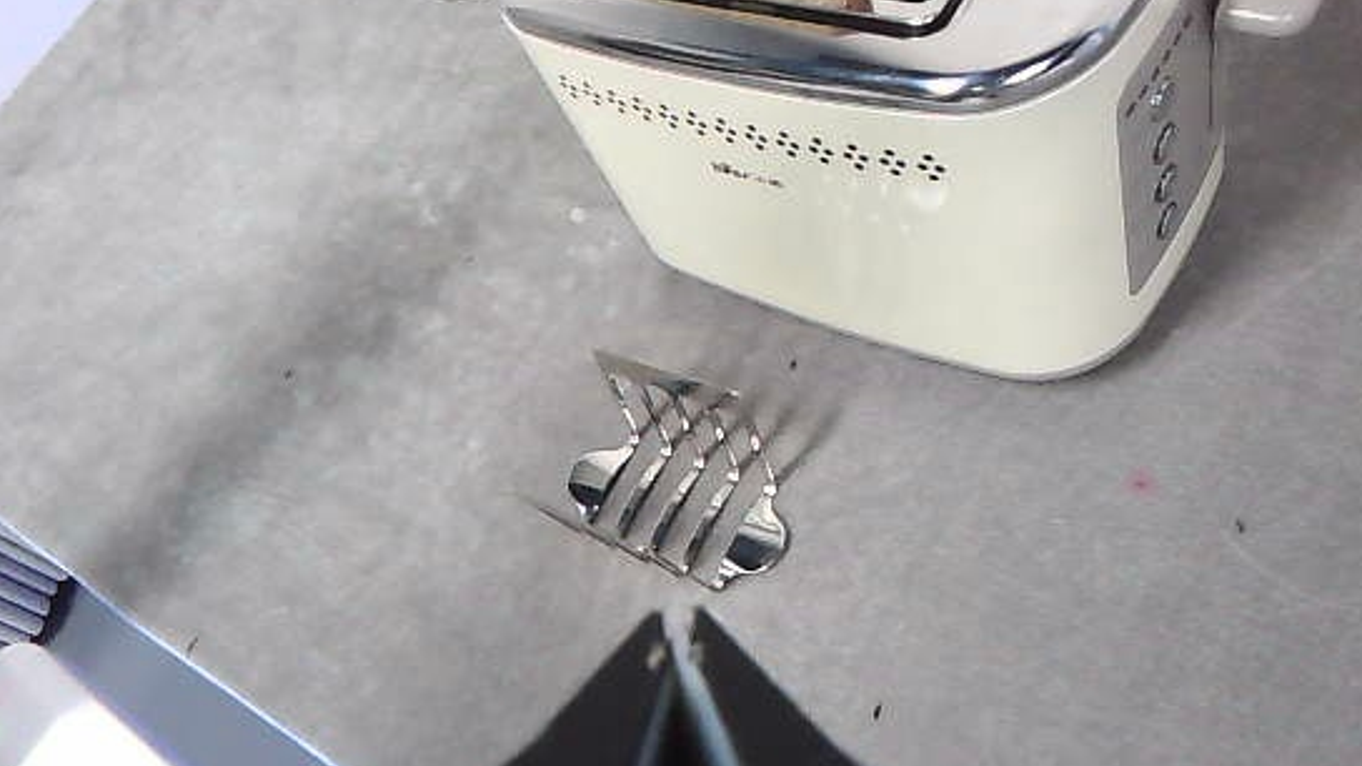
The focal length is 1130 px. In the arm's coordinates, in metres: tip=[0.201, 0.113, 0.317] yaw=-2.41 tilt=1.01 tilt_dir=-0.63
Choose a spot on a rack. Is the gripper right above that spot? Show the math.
Rack: at (682, 471)
Where the gripper would land: below the image
Offset right in the image ≈ -0.095 m
Offset up in the image ≈ 0.228 m
Image right, in the arm's axes = (cos(yaw), sin(yaw)) = (cos(-2.41), sin(-2.41)) = (-0.744, -0.668)
Image up, in the arm's axes = (-sin(yaw), cos(yaw)) = (0.668, -0.744)
Move = offset right × image right + offset up × image up = -0.095 × (-0.744, -0.668) + 0.228 × (0.668, -0.744) = (0.223, -0.106) m
Target = tip + move = (0.201, 0.113) + (0.223, -0.106) = (0.424, 0.007) m
Distance to move = √(0.223² + (-0.106)²) = 0.247 m
Lined up (within 0.02 m)? 0.247 ≥ 0.02, so no
